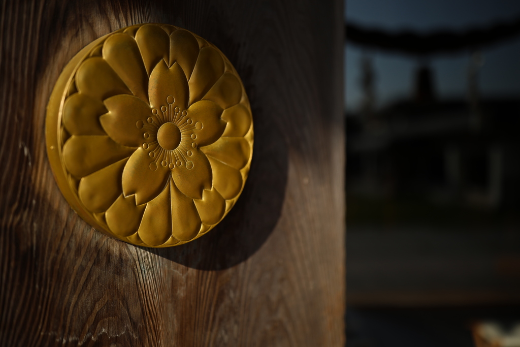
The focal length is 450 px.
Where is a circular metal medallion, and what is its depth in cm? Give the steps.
Pixel: (150, 134)
Edges: (133, 25), (167, 245)
Apparent size = sqrt((167 - 133)**2 + (245 - 25)**2) = 223 px
Actual size ~ 11.8 cm
Depth = focal length * actual size / apparent size = 450 * 11.8 / 223 = 23.8 cm
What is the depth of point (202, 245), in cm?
28.2
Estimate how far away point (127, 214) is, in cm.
23.2
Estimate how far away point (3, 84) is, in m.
0.225
